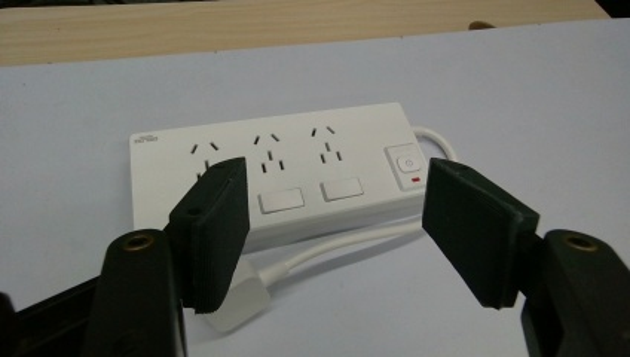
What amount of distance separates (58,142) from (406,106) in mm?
285

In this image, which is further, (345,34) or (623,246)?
(345,34)

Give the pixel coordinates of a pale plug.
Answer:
[236, 302]

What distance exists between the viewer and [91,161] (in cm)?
22.9

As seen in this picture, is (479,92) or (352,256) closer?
(352,256)

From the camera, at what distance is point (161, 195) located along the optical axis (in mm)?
203

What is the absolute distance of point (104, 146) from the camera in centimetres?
23.6

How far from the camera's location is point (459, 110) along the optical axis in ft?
1.03

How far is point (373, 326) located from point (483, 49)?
1.062ft

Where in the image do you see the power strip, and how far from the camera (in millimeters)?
(271, 174), 222 millimeters

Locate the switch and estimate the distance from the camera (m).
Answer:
[406, 164], 0.243 m

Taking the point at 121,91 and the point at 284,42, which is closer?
the point at 121,91

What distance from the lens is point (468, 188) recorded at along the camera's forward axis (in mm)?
87

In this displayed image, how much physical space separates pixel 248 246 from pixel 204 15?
25.3 cm

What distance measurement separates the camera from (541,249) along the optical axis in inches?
2.82

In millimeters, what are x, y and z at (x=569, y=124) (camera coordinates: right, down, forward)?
(267, -56, 332)

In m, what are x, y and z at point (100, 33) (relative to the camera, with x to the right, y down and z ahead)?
(-0.199, -0.135, 0.298)

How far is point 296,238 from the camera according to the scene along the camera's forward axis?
228 millimetres

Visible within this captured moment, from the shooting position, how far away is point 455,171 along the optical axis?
93mm

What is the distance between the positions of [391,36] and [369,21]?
32mm

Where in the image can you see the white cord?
[338,246]
